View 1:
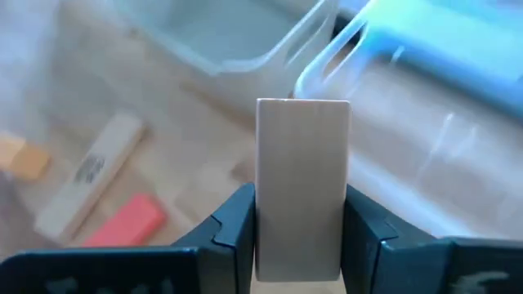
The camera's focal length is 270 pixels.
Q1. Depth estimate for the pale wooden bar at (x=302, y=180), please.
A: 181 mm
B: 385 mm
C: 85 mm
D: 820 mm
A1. C

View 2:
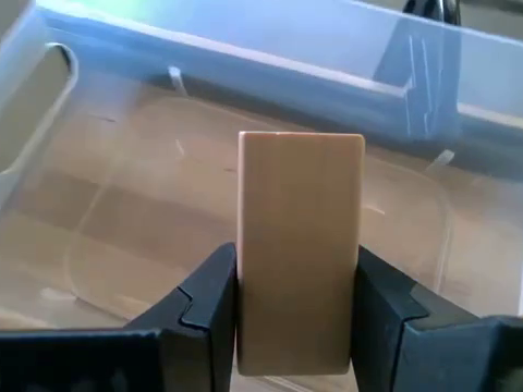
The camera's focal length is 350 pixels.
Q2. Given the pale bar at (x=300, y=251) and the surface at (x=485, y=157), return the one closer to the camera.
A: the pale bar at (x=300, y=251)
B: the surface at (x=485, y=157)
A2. A

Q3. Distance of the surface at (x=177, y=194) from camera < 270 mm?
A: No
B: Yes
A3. B

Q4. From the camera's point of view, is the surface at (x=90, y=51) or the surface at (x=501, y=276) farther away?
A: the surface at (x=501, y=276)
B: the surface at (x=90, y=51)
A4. B

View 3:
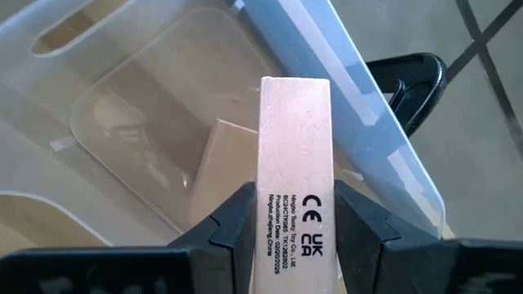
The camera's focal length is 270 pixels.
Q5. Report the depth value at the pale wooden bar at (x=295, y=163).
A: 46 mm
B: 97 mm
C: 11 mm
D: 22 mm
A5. B

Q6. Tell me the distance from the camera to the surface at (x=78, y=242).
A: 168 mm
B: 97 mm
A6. A

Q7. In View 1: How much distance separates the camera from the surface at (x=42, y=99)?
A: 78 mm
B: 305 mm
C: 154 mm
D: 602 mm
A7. B

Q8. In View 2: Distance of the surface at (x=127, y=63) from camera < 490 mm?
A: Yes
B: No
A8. A

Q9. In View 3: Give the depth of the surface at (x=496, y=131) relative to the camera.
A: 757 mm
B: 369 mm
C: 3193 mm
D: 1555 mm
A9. D

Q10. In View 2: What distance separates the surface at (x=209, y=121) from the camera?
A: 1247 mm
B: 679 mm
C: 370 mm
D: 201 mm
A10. D

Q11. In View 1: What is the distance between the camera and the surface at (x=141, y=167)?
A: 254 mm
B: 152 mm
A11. A

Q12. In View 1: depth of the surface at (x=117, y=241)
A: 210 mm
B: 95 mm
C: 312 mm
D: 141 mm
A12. A

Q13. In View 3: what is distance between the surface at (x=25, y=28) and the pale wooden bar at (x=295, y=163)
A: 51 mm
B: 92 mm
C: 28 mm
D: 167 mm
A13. D

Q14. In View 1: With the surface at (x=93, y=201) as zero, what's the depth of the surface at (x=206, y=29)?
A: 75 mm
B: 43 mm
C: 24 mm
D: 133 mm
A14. A

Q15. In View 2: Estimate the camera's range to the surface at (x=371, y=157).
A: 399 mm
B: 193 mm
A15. B

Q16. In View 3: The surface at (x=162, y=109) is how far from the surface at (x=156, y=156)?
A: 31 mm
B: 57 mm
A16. A

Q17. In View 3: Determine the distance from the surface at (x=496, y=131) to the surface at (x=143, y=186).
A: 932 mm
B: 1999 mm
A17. B

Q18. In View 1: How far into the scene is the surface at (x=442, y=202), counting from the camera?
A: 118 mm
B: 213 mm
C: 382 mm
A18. B

